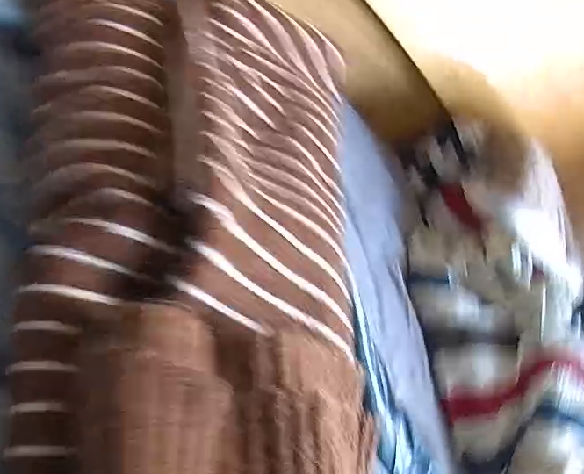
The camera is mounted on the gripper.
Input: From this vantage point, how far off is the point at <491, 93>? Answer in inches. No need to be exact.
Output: approx. 28 inches
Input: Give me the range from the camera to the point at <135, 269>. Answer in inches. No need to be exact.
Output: approx. 7 inches
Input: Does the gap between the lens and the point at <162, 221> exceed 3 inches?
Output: yes
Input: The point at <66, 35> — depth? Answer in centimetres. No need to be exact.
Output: approx. 22 centimetres
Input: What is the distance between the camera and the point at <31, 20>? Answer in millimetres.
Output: approx. 226 millimetres
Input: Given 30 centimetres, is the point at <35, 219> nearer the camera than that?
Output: yes
